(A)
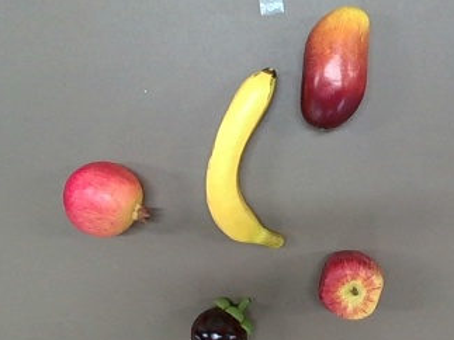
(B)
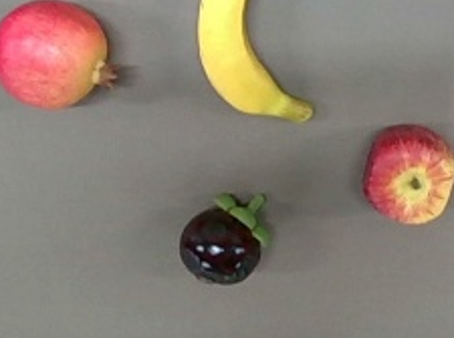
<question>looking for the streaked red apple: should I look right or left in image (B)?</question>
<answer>right</answer>
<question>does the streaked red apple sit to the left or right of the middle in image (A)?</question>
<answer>right</answer>
